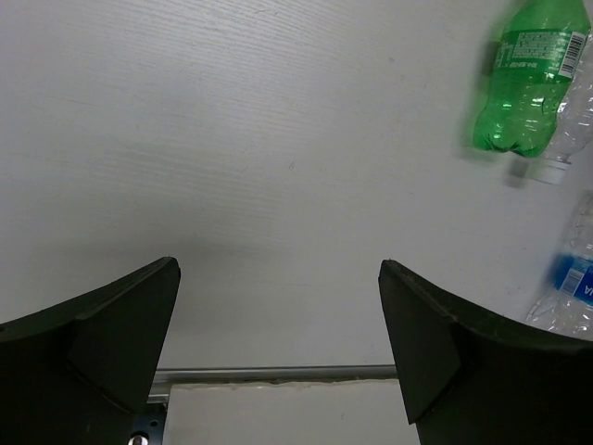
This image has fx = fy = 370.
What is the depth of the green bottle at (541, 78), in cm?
28.8
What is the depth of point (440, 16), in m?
0.30
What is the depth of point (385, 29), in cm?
29.1
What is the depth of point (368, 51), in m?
0.29
